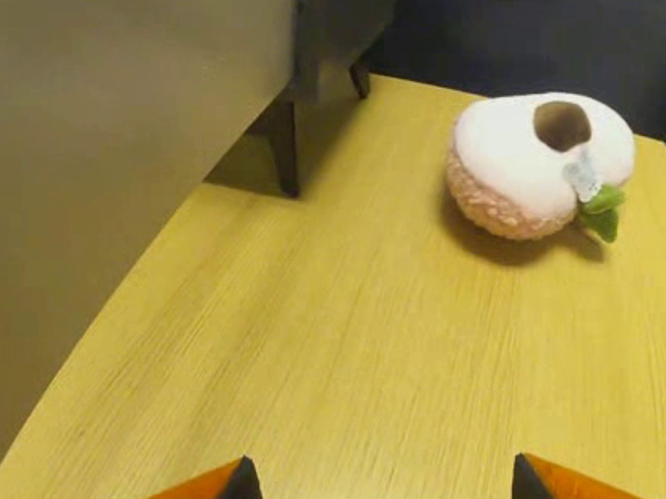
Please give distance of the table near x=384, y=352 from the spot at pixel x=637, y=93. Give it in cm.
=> 63.5 cm
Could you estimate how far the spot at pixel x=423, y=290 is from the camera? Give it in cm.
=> 37.3 cm
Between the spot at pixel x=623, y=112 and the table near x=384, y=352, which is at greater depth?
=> the spot at pixel x=623, y=112
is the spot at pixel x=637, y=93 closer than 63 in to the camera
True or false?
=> true
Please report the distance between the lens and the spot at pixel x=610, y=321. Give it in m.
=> 0.350 m
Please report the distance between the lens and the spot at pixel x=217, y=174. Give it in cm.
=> 47.1 cm
